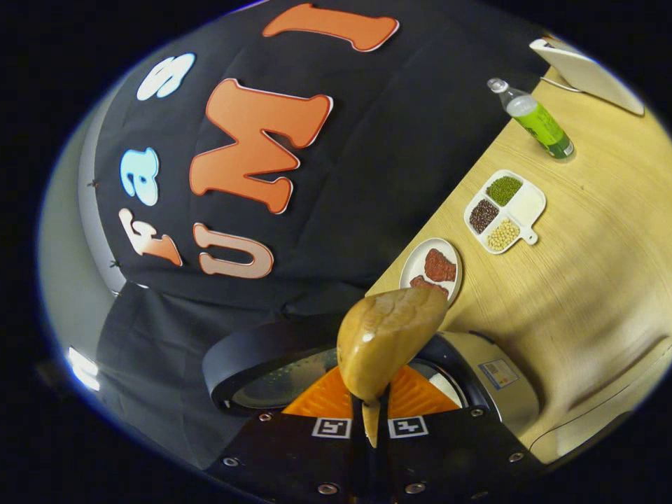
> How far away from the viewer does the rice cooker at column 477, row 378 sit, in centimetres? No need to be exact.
14
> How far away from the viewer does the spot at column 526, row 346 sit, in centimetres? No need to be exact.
21
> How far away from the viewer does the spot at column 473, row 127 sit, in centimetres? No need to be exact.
38
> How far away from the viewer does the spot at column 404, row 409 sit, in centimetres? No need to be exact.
7
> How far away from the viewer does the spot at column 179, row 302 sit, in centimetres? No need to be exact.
68
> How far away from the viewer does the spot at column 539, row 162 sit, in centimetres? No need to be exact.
25
